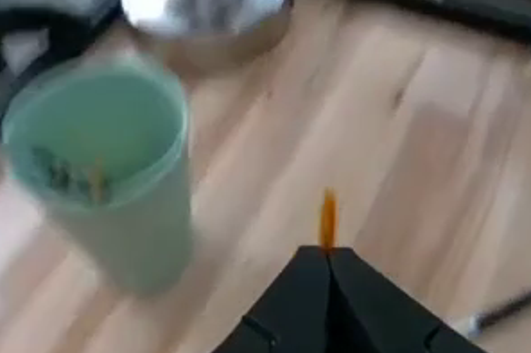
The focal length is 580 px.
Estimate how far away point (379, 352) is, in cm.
6.9
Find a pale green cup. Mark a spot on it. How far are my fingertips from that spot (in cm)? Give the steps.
Where the fingertips would meet: at (325, 286), depth ≈ 11.0 cm
Pale green cup: at (97, 115), depth ≈ 28.7 cm
Ahead = object depth − fingertip depth = 28.7 − 11.0 = 17.7 cm
Right of the fingertips ≈ -9.6 cm
Down from the fingertips ≈ -5.3 cm
Distance = √(ahead² + right² + down²) = √(17.7² + (-9.6)² + (-5.3)²) = 20.8 cm
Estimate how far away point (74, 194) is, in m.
0.279
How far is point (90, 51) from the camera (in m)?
0.442
